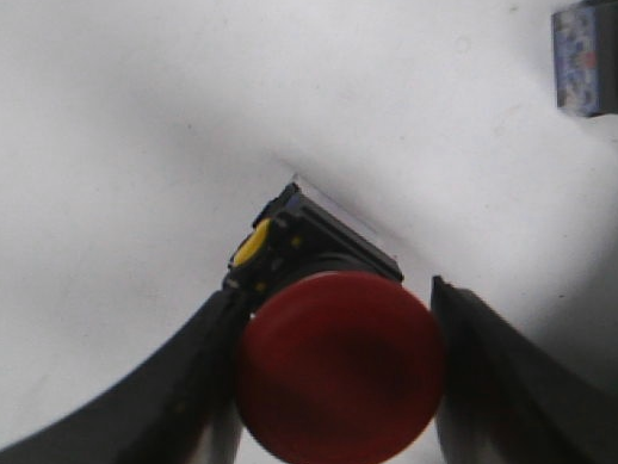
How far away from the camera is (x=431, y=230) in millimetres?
208

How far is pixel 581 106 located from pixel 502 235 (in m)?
0.052

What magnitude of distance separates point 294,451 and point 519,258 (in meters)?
0.137

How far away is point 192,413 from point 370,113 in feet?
0.434

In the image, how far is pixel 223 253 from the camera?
0.201 m

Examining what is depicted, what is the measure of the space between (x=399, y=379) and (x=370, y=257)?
0.173 ft

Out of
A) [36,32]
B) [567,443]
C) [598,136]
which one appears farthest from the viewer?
[598,136]

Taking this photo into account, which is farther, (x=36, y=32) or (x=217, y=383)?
(x=36, y=32)

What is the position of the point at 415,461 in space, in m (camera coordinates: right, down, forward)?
(0.042, 0.089, 0.233)

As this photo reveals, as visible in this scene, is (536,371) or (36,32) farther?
(36,32)

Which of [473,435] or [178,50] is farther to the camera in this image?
[178,50]

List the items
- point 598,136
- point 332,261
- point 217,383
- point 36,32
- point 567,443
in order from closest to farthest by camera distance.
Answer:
point 567,443 < point 217,383 < point 332,261 < point 36,32 < point 598,136

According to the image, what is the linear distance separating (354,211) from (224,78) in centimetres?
6.2

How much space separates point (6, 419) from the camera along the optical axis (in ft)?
0.683

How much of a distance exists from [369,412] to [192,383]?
3.6 cm

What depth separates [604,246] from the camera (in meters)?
0.217

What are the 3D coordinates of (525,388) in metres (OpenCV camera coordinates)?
(0.030, 0.022, 0.082)

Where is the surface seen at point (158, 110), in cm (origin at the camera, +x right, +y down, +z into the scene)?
(-4.8, -3.8, 18.6)

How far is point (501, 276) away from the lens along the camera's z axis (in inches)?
8.50

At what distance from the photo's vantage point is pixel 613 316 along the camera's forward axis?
0.225 metres

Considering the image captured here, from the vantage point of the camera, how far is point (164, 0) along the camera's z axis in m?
0.176

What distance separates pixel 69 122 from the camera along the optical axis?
7.23 inches

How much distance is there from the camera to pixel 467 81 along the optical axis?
0.194 metres
